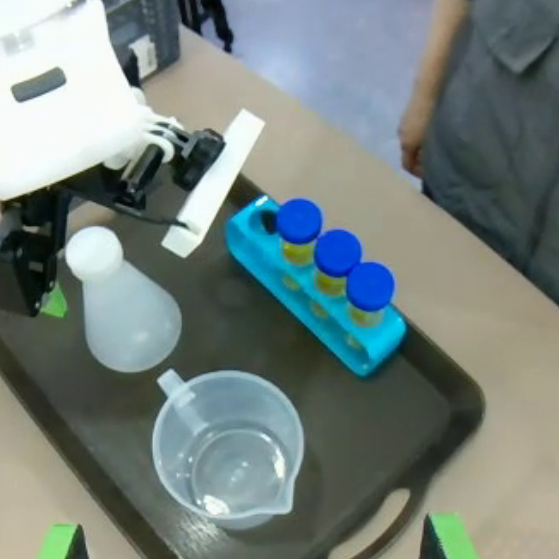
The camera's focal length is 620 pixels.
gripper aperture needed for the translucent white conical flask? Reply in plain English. My estimate is 0.061 metres.
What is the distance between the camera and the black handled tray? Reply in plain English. Around 0.497 metres.
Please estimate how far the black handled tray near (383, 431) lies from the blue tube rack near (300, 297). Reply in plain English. Approximately 0.130 metres.
